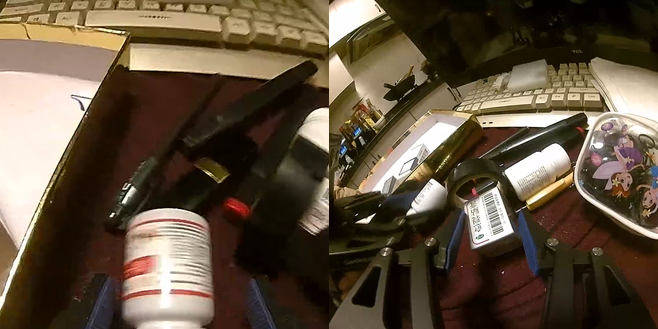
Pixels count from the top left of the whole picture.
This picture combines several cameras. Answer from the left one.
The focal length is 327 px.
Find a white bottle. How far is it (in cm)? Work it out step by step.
Position in the image: (166, 277)
Opposite edges: (122, 287), (213, 287)
Span in pixels = 213 - 122 = 91 px
Physical span ≈ 3.5 cm
Depth = focal length * physical span / span in pixels = 327 * 3.5 / 91 = 12.6 cm
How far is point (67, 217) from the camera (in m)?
0.15
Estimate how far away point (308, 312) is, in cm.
14.7
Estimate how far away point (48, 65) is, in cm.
19.5
